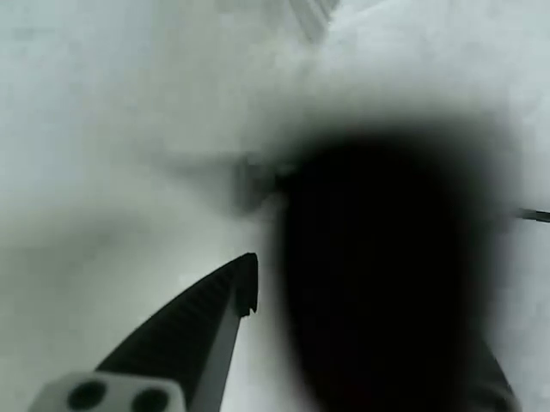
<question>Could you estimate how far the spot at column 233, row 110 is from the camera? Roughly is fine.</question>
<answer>186mm</answer>
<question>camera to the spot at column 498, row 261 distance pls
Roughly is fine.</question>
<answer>207mm</answer>
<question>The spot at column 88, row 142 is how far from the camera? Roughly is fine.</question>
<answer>175mm</answer>
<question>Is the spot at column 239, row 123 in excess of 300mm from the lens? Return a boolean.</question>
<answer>False</answer>
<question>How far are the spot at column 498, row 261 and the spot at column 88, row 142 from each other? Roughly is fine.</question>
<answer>212mm</answer>
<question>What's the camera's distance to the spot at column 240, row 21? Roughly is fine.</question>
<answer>188mm</answer>
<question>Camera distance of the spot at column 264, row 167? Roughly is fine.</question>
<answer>188mm</answer>
